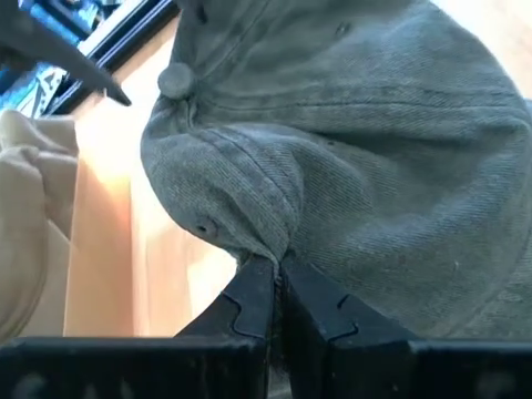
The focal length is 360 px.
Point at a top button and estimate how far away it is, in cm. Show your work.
Pixel: (176, 79)
Endpoints: (159, 81), (194, 81)
Size in pixels = 194 - 159 = 35 px
Physical size ≈ 1.3 cm
Distance = focal length × physical size / size in pixels = 360 × 1.3 / 35 = 13.4 cm
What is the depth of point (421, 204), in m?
0.117
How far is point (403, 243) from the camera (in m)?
0.110
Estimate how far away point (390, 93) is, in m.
0.122
